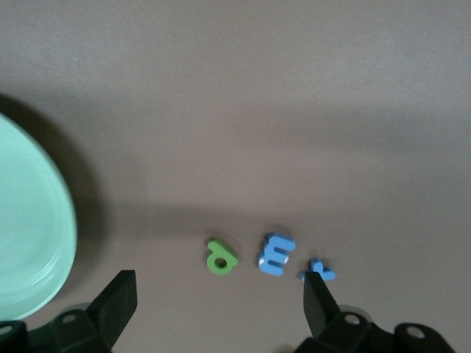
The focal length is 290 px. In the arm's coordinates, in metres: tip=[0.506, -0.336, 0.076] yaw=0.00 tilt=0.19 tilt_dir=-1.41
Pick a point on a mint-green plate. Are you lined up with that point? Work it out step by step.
Mint-green plate: at (38, 228)
Where the gripper would land: (222, 225)
Error right in the image ≈ -0.151 m
Error up in the image ≈ 0.007 m
Image right, in the arm's axes = (cos(yaw), sin(yaw)) = (cos(0.00), sin(0.00)) = (1.000, 0.000)
Image up, in the arm's axes = (-sin(yaw), cos(yaw)) = (0.000, 1.000)
Move = error right * image right + error up * image up = -0.151 * (1.000, 0.000) + 0.007 * (0.000, 1.000) = (-0.151, 0.007) m
New position = tip + move = (0.506, -0.336) + (-0.151, 0.007) = (0.355, -0.329) m
Distance to move = sqrt((-0.151)^2 + 0.007^2) = 0.151 m
Lined up (within 0.02 m)? 0.151 >= 0.02, so no
